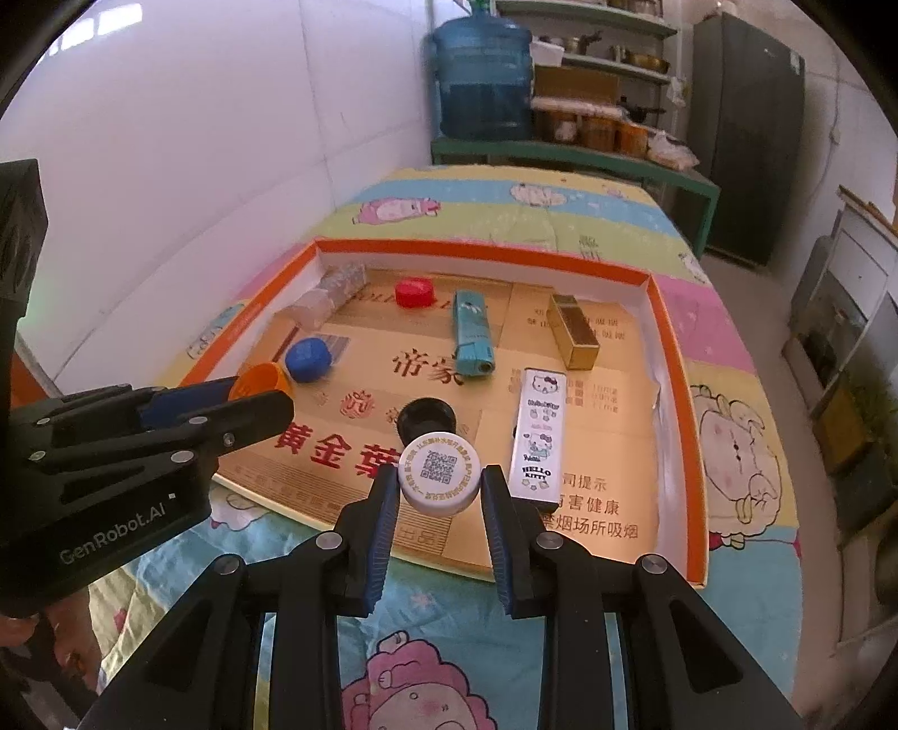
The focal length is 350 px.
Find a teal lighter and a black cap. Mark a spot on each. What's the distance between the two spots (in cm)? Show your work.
Teal lighter: at (469, 308), depth ≈ 23.2 cm
Black cap: at (422, 416), depth ≈ 17.9 cm
Offset in the image plane ≈ 7.5 cm
Depth offset = 23.2 - 17.9 = 5.3 cm
Distance = √(offset in the image plane² + depth offset²) = √(7.5² + 5.3²) = 9.2 cm
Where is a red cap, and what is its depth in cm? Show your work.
Location: (413, 292)
Edges: (394, 292), (434, 292)
Apparent size = 434 - 394 = 40 px
Actual size ≈ 3.0 cm
Depth = focal length · actual size / apparent size = 350 · 3.0 / 40 = 26.2 cm
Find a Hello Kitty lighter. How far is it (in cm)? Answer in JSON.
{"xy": [534, 475], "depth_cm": 15.3}
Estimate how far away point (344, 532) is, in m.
0.081
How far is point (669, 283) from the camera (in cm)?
28.2
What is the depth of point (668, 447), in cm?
16.1
